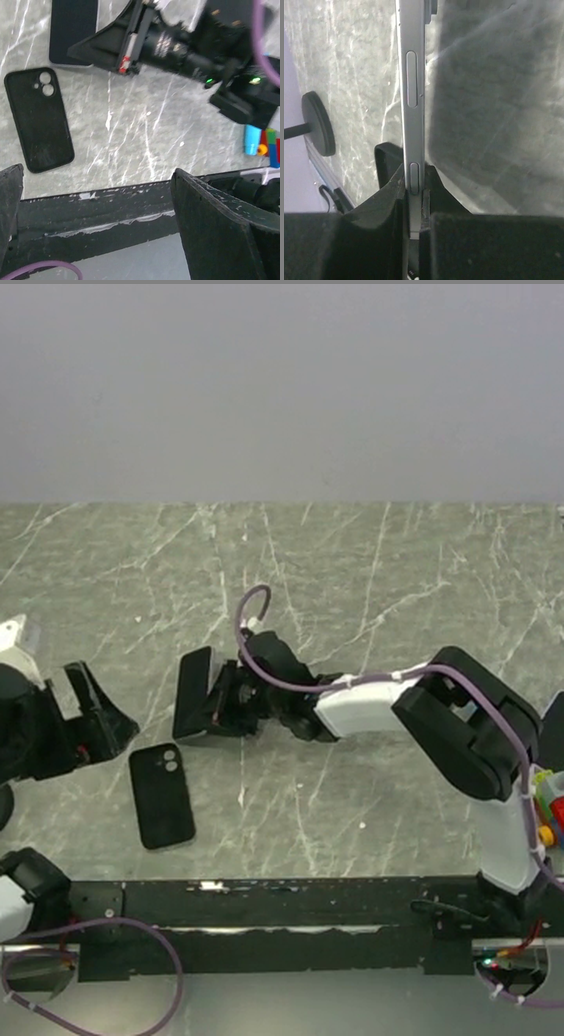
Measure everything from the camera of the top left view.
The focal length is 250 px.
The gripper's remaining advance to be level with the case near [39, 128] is 17.2 cm.
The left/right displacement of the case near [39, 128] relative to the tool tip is 9.8 cm to the left.
